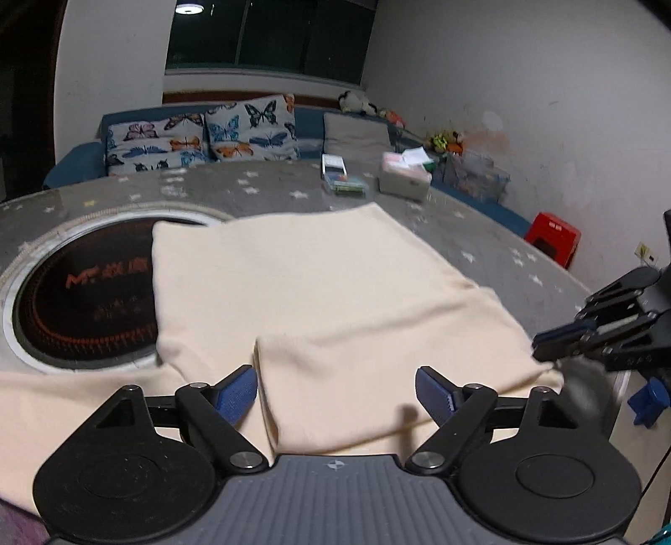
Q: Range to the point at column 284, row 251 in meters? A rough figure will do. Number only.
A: 0.3
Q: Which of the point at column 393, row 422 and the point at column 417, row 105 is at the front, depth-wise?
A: point at column 393, row 422
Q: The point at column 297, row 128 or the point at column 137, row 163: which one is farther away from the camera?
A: point at column 297, row 128
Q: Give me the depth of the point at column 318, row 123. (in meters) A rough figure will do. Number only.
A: 2.1
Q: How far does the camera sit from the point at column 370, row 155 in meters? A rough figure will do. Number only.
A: 2.2
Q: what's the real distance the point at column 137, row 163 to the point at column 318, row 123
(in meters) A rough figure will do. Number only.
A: 1.3
